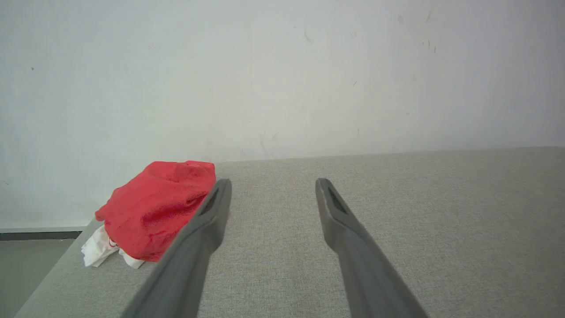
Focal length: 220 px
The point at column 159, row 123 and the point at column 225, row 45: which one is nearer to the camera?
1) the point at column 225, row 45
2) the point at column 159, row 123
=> 1
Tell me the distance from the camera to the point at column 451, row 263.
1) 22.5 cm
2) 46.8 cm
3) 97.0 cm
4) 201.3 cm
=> 1
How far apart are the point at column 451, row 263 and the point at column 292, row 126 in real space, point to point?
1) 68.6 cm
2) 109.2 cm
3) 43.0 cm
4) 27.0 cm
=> 3
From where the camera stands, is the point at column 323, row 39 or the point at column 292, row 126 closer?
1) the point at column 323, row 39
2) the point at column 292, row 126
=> 1
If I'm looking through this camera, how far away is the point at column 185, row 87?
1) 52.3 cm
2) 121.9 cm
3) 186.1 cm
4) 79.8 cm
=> 1
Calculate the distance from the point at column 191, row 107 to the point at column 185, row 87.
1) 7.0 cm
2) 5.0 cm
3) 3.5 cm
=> 2
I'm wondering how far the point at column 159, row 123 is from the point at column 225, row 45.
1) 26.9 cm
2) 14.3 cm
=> 1
